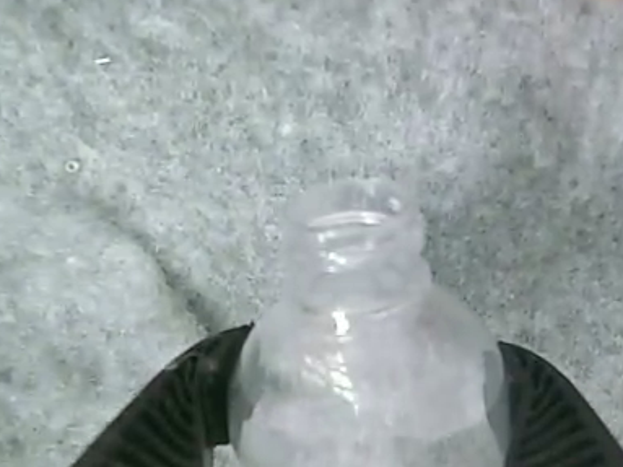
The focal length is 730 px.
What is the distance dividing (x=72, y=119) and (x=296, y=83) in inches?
1.94

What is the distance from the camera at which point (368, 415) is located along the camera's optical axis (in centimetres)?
11.2

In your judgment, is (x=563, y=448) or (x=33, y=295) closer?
(x=563, y=448)

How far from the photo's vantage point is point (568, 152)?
162mm

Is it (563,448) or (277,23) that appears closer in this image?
(563,448)

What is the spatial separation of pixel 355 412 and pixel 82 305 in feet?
0.28

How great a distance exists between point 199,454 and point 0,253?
0.09 metres

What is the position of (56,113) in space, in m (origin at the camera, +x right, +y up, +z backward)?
(-0.055, 0.026, -0.167)

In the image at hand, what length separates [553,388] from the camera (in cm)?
11.0

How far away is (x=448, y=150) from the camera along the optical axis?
16.3 centimetres

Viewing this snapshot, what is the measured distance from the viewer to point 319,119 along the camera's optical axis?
16.3 cm

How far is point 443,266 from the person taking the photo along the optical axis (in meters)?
0.17

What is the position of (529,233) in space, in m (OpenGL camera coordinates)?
(0.051, 0.000, -0.166)

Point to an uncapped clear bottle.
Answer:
(358, 418)

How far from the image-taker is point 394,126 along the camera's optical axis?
0.534 feet

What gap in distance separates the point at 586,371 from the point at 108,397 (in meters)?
0.11

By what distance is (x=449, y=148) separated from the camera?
16.3 centimetres

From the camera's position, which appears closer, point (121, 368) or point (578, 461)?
point (578, 461)
